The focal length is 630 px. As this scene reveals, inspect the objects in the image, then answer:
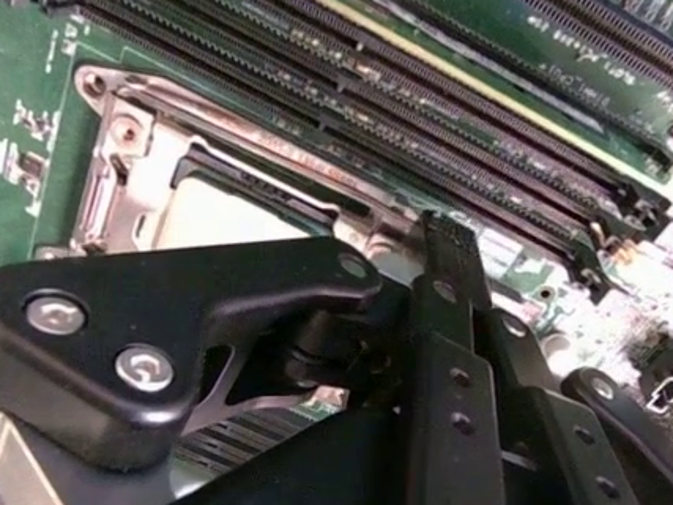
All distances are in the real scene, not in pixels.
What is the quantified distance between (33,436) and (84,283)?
0.065ft

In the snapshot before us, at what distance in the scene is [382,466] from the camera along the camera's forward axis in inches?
3.05

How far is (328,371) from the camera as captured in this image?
0.111 meters

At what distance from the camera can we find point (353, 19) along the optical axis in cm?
13.8

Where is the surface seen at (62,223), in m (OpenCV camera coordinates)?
(-0.076, -0.008, 0.180)

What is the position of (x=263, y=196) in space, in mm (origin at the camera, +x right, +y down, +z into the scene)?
(-18, -14, 161)

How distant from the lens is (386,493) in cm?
7.3

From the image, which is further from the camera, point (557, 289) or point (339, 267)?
point (557, 289)

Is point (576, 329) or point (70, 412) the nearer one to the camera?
point (70, 412)

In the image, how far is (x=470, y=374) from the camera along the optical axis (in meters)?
0.092

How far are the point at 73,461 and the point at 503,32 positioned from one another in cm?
11.8

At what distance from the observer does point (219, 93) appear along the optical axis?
0.154m

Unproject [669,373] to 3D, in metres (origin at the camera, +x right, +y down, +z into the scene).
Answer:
(0.089, 0.032, 0.158)

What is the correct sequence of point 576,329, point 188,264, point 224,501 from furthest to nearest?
point 576,329
point 188,264
point 224,501

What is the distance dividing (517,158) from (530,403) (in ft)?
0.236

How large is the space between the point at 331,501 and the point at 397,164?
0.097 m

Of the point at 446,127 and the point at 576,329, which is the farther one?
the point at 576,329

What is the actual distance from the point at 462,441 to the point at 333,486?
1.8 centimetres

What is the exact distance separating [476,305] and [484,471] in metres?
0.053

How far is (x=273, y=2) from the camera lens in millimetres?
139

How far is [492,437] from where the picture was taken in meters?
0.080

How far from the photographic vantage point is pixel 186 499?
0.215ft

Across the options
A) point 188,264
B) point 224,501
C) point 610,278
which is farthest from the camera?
point 610,278
